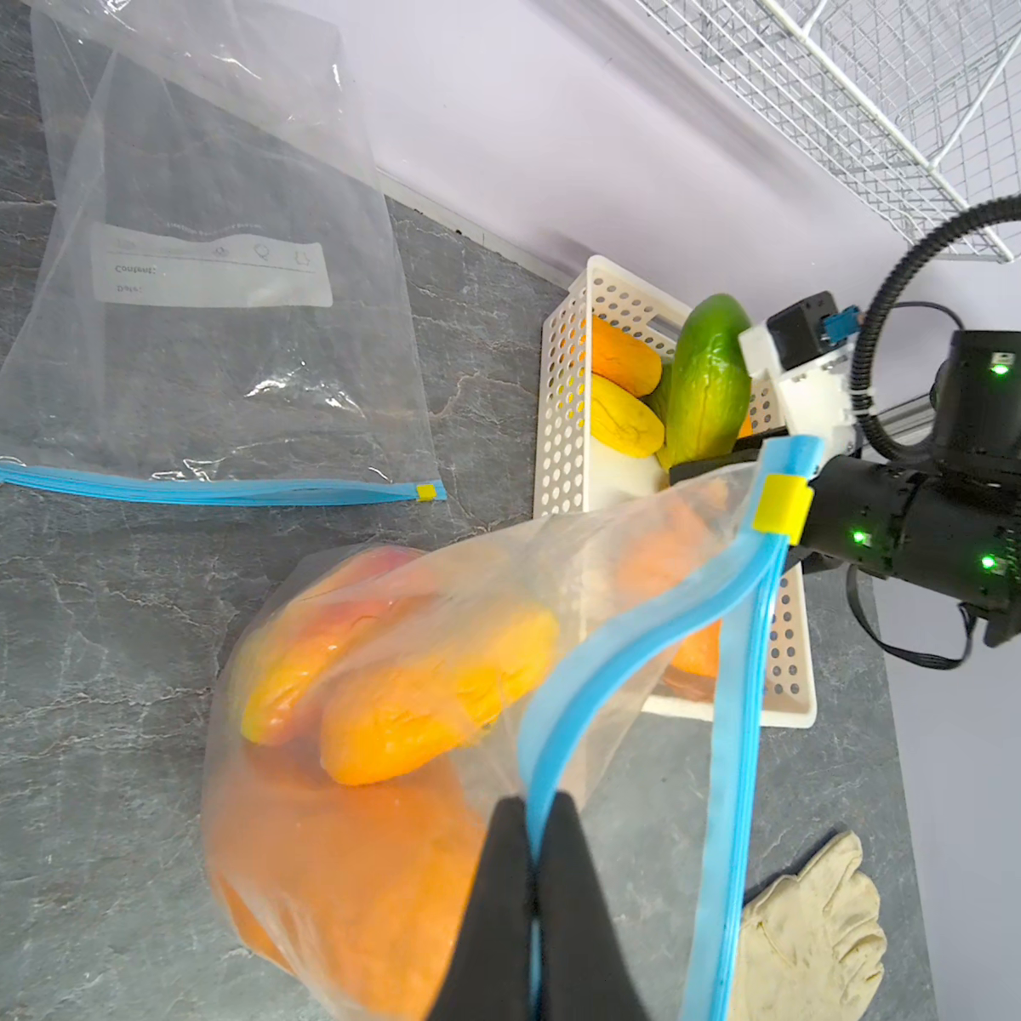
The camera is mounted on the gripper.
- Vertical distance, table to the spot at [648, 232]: 6.7 cm
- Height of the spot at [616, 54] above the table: 16.7 cm
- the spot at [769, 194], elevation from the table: 15.8 cm
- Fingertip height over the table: 29.3 cm
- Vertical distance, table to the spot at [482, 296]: 0.0 cm
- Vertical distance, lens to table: 38.3 cm
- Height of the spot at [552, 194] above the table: 4.9 cm
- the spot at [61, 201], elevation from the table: 0.0 cm
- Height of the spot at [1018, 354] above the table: 31.7 cm
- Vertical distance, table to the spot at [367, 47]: 7.1 cm
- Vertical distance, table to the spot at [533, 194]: 3.9 cm
